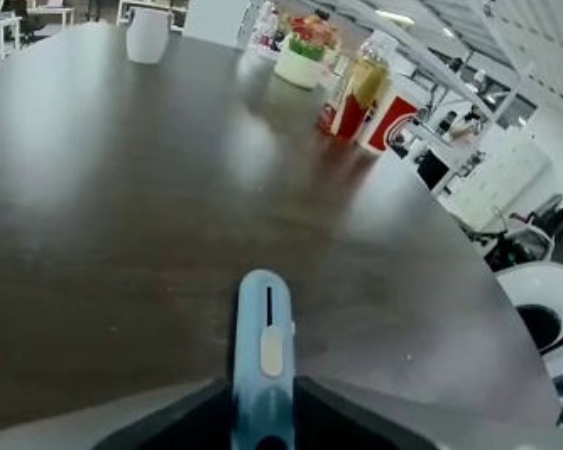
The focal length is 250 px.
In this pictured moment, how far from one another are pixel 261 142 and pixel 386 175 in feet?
0.731

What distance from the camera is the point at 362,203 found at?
0.289 metres

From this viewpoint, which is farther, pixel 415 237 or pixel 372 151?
pixel 372 151

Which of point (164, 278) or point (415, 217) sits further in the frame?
point (415, 217)

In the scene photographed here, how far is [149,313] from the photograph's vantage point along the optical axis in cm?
10.9

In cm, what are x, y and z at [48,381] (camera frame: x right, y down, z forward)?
(-9.4, 6.1, 6.7)

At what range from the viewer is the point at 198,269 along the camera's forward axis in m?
0.140

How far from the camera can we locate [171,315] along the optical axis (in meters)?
0.114

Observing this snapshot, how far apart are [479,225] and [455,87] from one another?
3.448 m

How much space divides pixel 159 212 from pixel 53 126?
0.153m

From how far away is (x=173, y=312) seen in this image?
0.116 metres

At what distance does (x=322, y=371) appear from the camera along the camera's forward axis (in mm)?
125

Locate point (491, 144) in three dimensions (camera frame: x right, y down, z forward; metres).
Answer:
(3.843, -1.574, 4.014)

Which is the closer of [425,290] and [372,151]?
[425,290]

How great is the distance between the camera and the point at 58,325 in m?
0.085

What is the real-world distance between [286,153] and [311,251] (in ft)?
0.501

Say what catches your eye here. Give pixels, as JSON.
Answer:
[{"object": "knife", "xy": [266, 369]}]

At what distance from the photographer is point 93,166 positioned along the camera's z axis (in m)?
0.164
